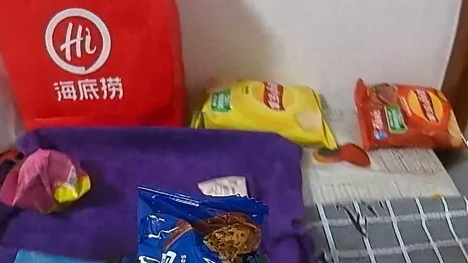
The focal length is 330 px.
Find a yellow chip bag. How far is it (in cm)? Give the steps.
Pixel: (263, 107)
Endpoints: (205, 98), (326, 121)
Apparent size = sqrt((326 - 205)^2 + (121 - 98)^2) = 123 px
Actual size: about 16.3 cm
Depth = focal length * actual size / apparent size = 330 * 16.3 / 123 = 43.7 cm
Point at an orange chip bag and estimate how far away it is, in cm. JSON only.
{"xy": [404, 115], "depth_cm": 40.2}
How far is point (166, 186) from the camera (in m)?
0.374
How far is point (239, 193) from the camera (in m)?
0.337
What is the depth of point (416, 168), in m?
0.382
